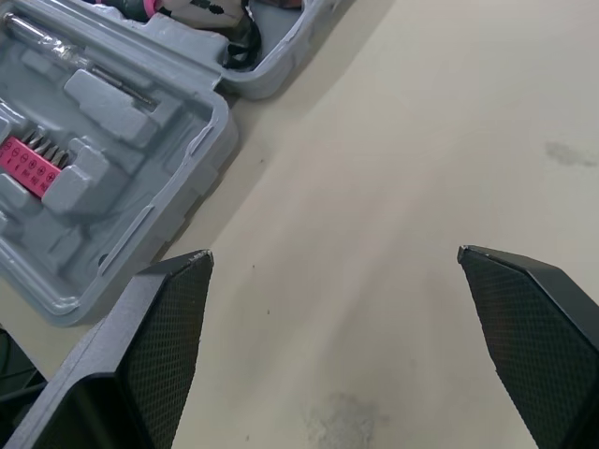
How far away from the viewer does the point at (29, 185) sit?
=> Approx. 0.177 m.
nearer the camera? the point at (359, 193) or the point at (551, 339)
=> The point at (551, 339).
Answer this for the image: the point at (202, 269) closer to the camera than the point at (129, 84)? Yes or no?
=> Yes.
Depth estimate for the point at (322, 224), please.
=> Approx. 0.156 m.
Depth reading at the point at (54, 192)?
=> Approx. 0.169 m.
